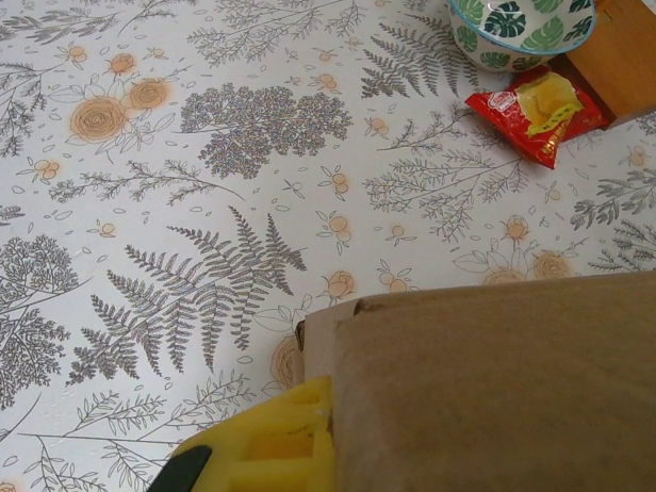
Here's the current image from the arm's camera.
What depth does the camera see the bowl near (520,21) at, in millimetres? 371
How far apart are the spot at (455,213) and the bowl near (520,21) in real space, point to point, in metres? 0.207
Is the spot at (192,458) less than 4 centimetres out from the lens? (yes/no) No
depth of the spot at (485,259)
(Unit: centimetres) 29.4
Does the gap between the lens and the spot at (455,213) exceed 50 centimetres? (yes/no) No
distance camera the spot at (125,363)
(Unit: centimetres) 25.0
